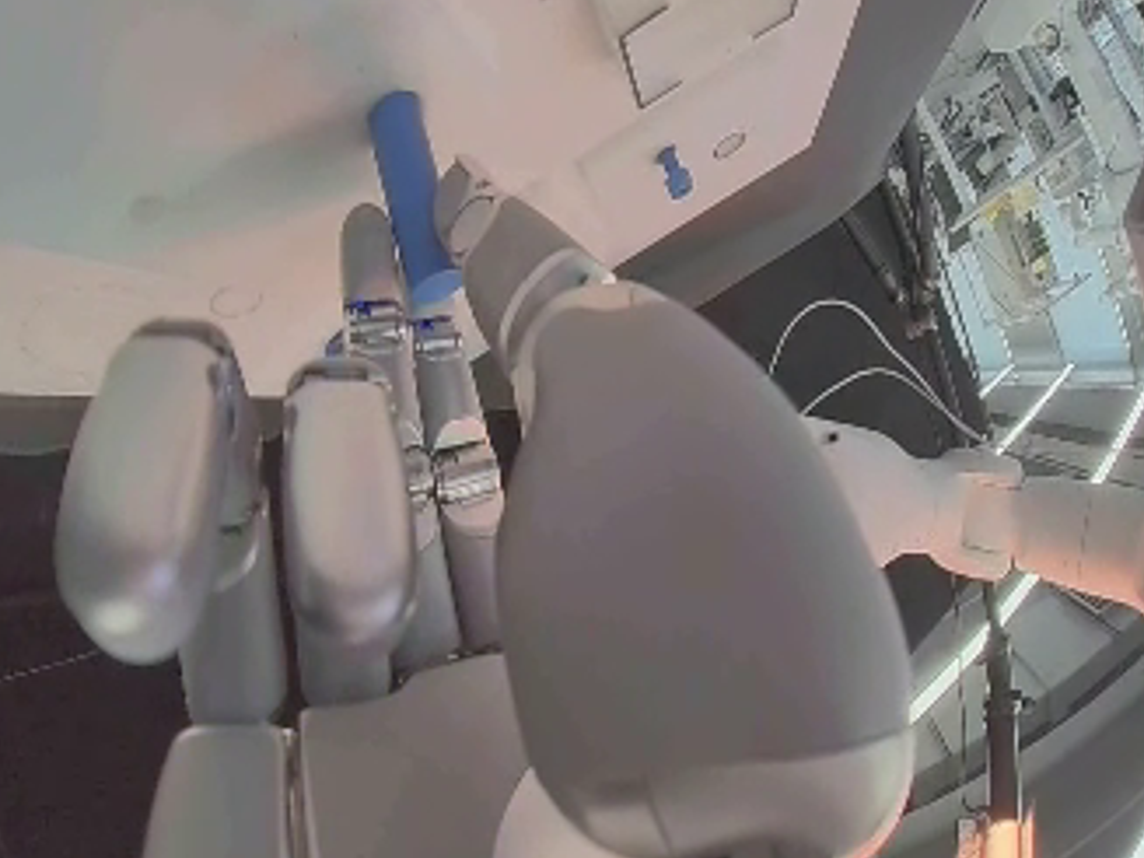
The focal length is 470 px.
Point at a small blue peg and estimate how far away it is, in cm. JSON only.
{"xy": [404, 194], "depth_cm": 12.4}
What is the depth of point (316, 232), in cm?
17.6
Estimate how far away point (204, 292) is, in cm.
17.0
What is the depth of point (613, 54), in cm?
16.2
